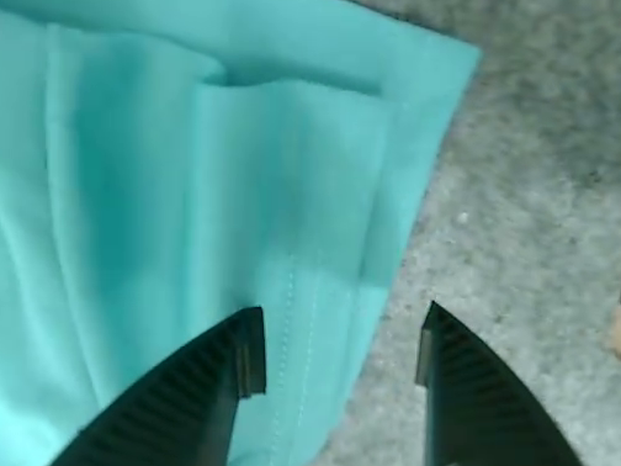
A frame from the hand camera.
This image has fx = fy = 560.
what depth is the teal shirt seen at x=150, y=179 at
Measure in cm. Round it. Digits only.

12

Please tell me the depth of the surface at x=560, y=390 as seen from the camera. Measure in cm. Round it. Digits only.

16

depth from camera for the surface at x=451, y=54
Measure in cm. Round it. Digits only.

12

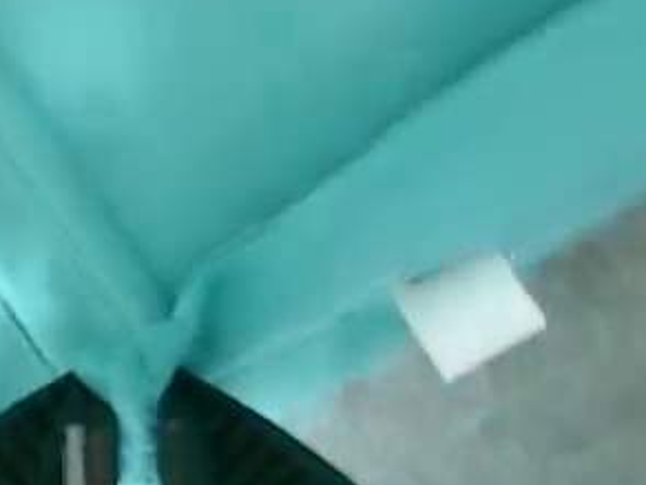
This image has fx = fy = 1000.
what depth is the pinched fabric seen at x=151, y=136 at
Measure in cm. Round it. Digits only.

13

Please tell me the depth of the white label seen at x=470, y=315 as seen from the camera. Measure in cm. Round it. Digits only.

14

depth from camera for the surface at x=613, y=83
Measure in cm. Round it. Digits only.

14

